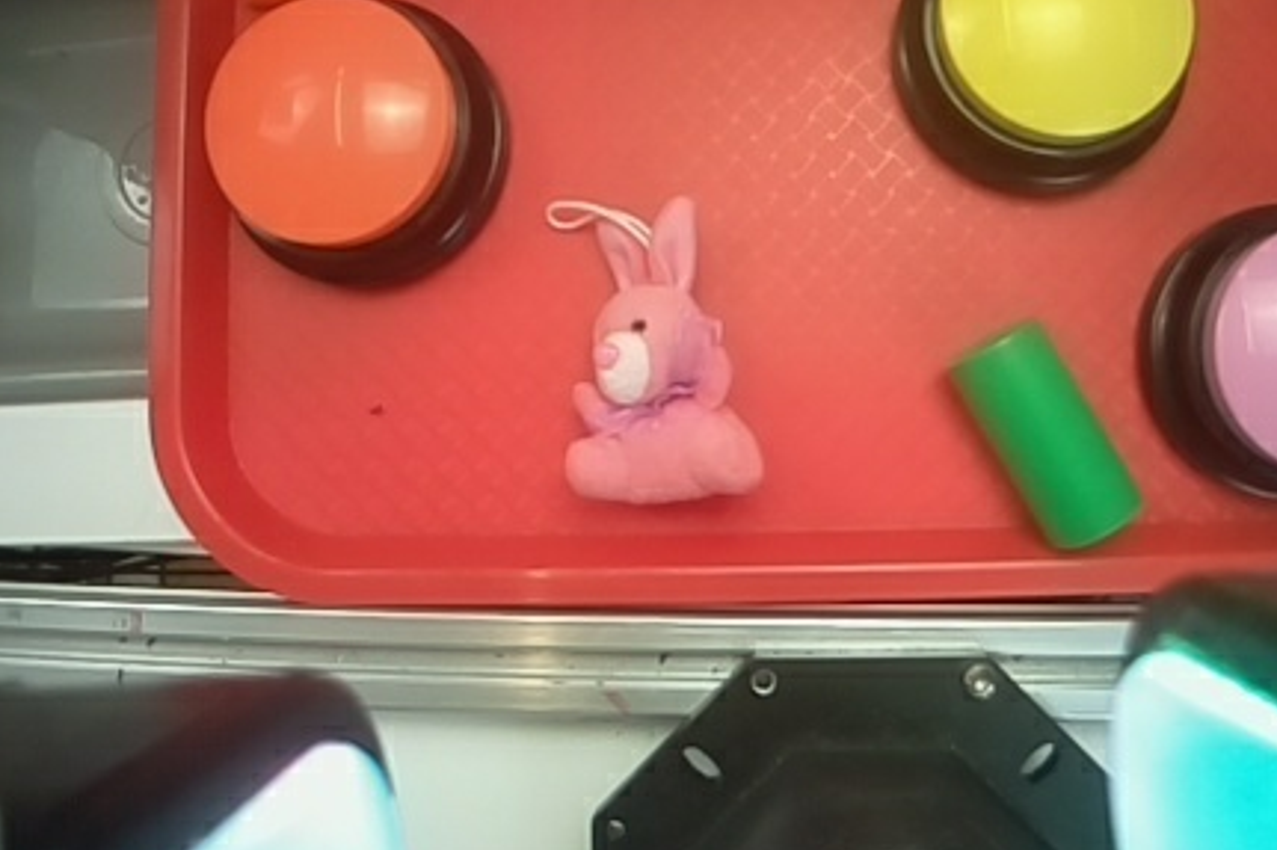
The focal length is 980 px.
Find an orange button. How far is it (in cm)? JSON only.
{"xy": [330, 134], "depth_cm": 26.4}
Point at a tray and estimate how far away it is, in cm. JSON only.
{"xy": [357, 442], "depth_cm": 29.6}
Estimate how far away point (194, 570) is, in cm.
30.0
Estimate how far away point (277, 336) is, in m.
0.30
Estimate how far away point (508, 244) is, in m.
0.30
